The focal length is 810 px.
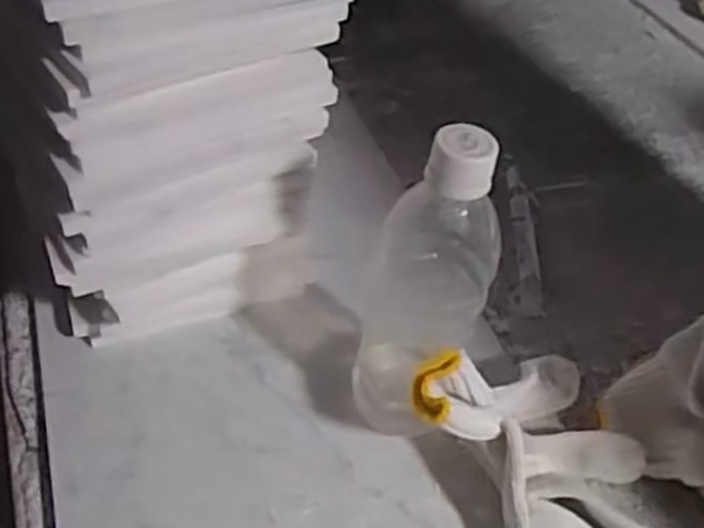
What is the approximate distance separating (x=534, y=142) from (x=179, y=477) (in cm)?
48.1

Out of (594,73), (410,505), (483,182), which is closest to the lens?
(483,182)

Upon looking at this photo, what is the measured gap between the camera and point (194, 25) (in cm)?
39.4

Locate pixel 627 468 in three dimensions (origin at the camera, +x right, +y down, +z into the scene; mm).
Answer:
(165, 123, 494)

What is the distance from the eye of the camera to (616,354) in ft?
1.947

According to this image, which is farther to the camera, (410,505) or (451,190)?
(410,505)

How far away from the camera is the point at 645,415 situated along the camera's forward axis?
0.505 meters

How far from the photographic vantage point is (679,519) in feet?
1.635

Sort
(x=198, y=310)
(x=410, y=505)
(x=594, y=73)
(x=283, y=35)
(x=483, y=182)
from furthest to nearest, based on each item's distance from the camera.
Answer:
(x=594, y=73), (x=198, y=310), (x=410, y=505), (x=283, y=35), (x=483, y=182)

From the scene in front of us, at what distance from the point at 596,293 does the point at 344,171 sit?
0.233 metres

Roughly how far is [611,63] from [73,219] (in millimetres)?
690

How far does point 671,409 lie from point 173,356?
314 mm

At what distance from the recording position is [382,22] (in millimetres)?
938

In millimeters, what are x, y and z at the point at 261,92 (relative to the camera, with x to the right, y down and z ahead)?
(-49, -93, 441)

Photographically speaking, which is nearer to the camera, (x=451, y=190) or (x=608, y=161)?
(x=451, y=190)

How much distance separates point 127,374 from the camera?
52.3 centimetres

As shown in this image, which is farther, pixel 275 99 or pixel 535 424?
pixel 535 424

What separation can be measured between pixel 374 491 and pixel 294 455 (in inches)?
2.10

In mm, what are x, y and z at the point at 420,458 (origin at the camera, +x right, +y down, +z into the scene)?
(41, 118, 496)

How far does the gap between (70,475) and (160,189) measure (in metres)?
0.176

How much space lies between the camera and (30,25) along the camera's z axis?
0.390 m

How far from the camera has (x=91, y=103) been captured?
380mm

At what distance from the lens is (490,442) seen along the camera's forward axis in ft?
1.480
